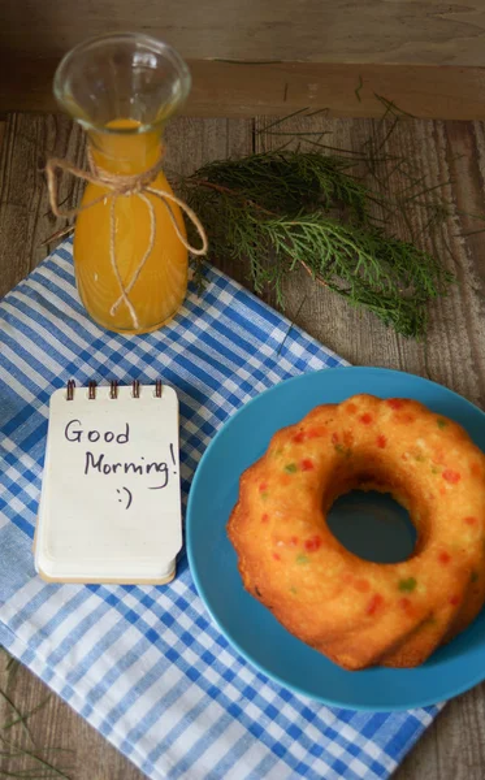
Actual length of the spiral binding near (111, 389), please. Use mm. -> ~54mm.
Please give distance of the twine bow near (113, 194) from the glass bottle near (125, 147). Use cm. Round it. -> ~3cm.
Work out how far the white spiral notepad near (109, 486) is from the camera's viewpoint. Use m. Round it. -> ~0.72m.
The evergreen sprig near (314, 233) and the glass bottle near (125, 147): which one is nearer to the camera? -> The glass bottle.
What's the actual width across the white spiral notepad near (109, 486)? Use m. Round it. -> ~0.07m.
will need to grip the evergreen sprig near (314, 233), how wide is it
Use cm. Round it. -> ~10cm.
